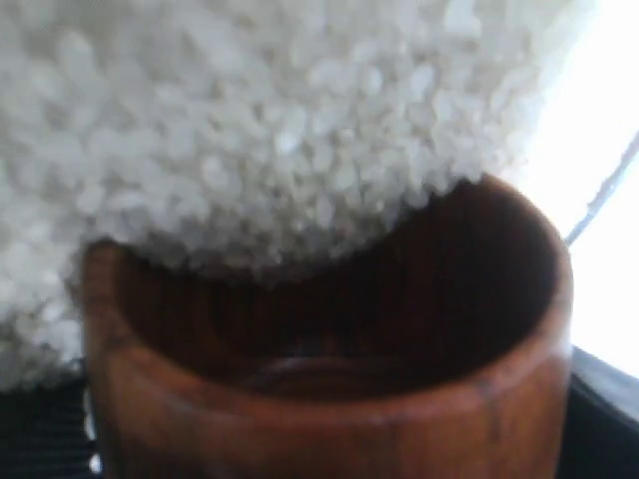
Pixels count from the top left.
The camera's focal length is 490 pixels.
Input: Distance of the spot at pixel (515,252) from camera < 14 cm? Reply YES or NO.
Output: YES
Input: Distance of the spot at pixel (168,252) from camera < 12 cm? Reply YES or NO.
Output: YES
Input: Distance of the spot at pixel (495,412) from camera < 10 cm? Reply YES or NO.
Output: YES
